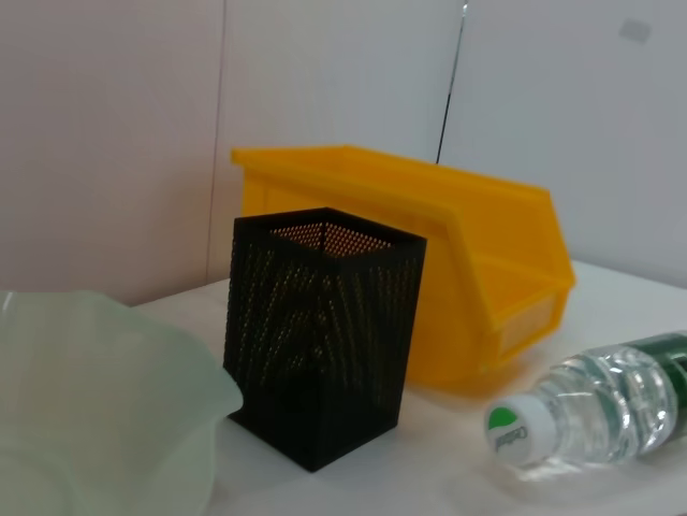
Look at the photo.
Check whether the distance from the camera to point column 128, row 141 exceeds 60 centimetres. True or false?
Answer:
false
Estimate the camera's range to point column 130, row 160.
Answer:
about 45.5 centimetres
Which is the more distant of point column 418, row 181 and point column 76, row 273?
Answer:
point column 418, row 181
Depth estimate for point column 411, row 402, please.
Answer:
about 39.1 centimetres
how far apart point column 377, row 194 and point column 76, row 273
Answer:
about 21.4 centimetres
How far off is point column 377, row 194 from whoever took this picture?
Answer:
about 38.8 centimetres
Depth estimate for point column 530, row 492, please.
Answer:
about 32.1 centimetres
